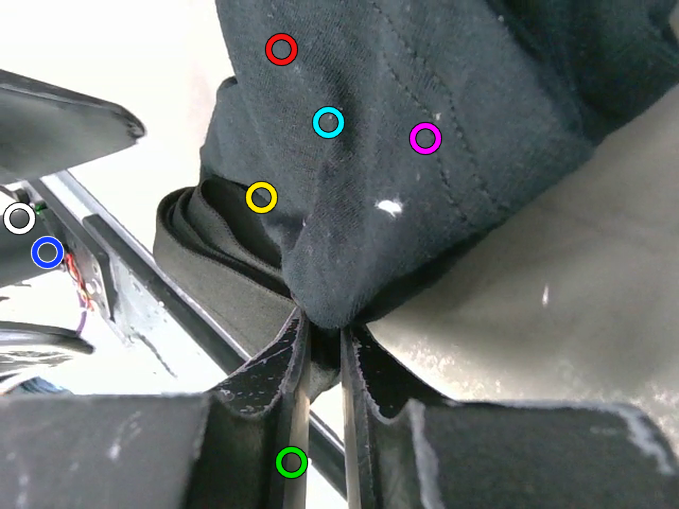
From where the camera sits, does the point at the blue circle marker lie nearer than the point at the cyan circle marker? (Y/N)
N
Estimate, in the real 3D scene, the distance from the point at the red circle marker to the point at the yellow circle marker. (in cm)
5.1
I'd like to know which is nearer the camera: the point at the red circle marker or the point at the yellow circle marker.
point at the red circle marker
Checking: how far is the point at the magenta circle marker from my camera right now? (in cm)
8.6
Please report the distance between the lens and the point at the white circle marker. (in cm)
35.8
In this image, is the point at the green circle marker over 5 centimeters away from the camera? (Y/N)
Y
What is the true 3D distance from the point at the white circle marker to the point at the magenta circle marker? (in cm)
40.2
